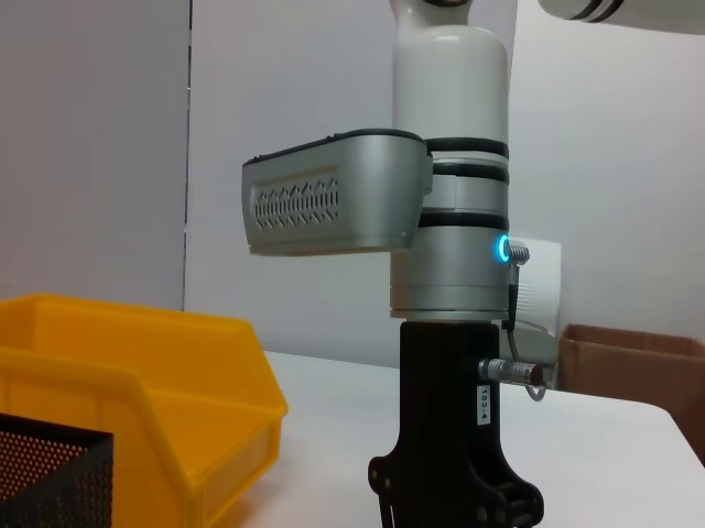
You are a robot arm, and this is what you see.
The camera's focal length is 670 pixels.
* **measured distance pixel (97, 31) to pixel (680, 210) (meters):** 2.333
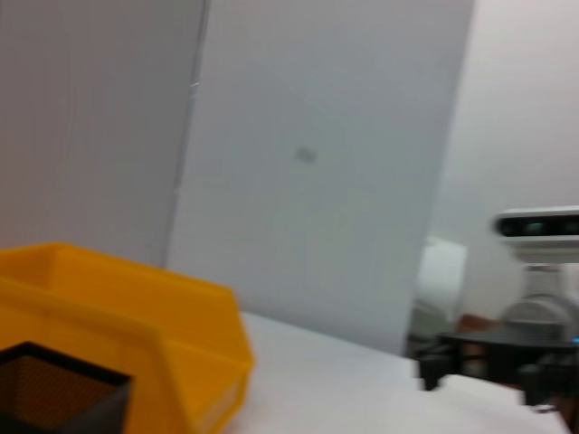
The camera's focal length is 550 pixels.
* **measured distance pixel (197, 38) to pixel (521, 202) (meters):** 2.065
